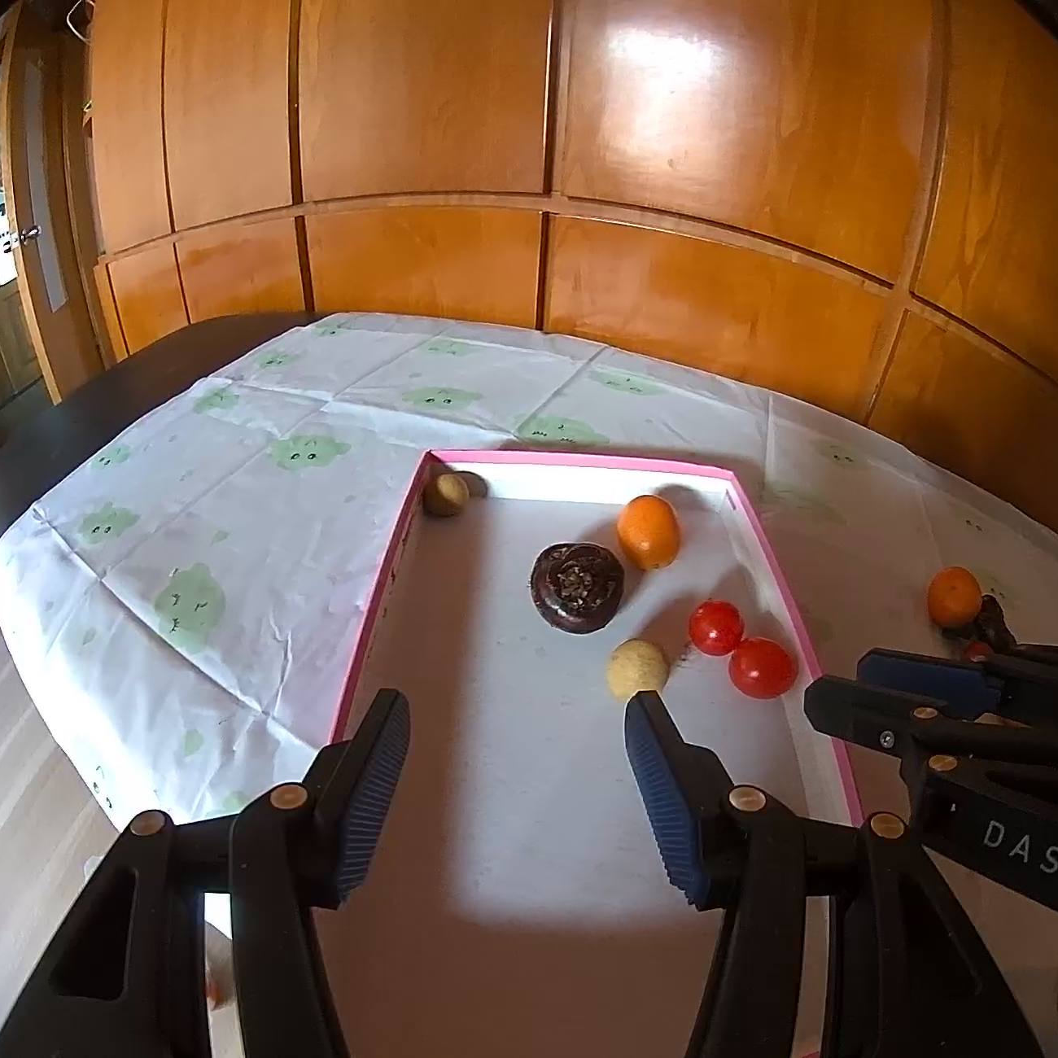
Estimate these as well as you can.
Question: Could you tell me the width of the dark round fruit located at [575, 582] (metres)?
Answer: 0.041 m

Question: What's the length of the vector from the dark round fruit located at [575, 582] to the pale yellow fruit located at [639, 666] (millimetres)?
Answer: 48 mm

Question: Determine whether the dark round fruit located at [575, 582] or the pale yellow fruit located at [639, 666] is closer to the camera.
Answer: the pale yellow fruit

